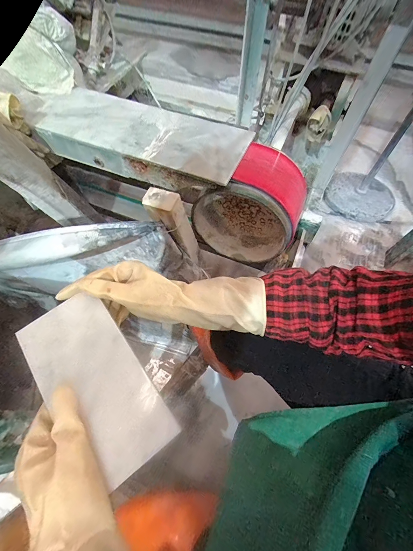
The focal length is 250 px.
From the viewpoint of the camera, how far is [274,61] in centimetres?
95.5

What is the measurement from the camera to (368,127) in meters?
1.721

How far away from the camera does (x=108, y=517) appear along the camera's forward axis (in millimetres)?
210

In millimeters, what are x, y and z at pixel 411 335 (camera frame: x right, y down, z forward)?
(184, 54, 227)

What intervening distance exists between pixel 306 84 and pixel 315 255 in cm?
80.5

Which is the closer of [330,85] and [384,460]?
[384,460]

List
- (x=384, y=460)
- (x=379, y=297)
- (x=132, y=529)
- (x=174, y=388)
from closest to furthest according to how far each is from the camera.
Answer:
(x=379, y=297), (x=384, y=460), (x=132, y=529), (x=174, y=388)

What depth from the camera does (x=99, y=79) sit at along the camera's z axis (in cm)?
85.1

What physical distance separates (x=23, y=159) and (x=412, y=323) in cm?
80.3

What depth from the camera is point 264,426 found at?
0.373m

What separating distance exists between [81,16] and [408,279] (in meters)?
1.086

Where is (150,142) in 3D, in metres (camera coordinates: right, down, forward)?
(-0.134, -0.317, 0.602)

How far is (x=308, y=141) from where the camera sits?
3.306ft

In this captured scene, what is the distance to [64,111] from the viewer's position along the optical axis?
65.6 centimetres

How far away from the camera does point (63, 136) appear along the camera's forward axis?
0.618 m

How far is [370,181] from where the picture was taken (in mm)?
1423

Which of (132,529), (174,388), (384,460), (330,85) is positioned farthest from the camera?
(330,85)

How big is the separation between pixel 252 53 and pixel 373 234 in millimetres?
1117

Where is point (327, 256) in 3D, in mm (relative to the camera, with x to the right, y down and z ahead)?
(672, -106, 1402)

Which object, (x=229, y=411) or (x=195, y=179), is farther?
(x=229, y=411)

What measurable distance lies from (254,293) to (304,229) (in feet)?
2.207

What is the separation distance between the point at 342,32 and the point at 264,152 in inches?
21.82

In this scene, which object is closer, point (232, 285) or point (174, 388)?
point (232, 285)
